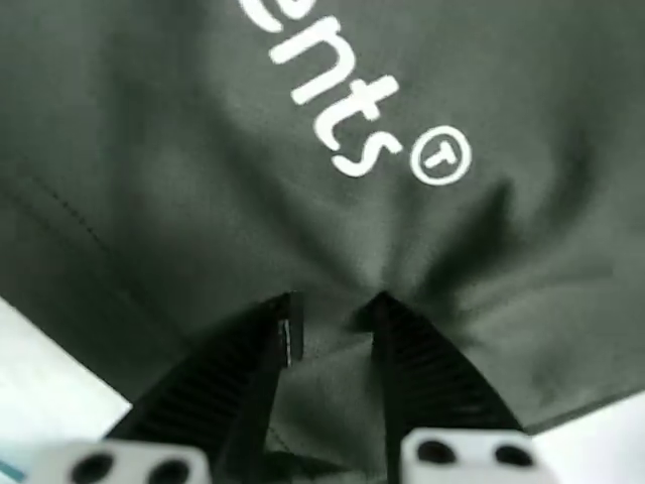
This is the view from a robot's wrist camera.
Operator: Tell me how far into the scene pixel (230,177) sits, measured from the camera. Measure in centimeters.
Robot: It's about 10 centimeters away.
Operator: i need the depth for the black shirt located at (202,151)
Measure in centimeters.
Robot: The black shirt located at (202,151) sits about 10 centimeters away.
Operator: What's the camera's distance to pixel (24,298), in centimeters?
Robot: I'd say 11 centimeters.
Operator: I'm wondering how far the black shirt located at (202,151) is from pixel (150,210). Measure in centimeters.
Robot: Roughly 2 centimeters in a straight line.
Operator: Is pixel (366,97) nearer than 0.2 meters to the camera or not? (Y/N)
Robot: Y
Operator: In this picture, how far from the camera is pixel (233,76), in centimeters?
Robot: Roughly 9 centimeters from the viewpoint.
